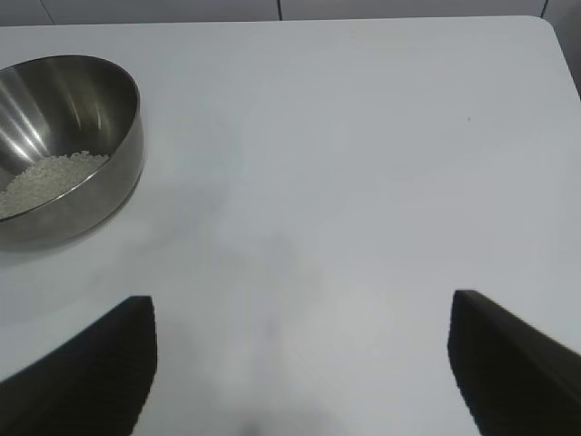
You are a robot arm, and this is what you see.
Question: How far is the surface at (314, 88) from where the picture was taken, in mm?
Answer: 524mm.

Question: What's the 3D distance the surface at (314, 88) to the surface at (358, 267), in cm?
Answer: 24.4cm.

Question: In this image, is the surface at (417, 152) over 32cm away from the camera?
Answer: Yes.

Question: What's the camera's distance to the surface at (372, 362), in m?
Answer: 0.312m.

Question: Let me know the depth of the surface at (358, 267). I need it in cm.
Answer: 36.3cm.

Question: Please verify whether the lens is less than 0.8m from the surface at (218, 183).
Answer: Yes.

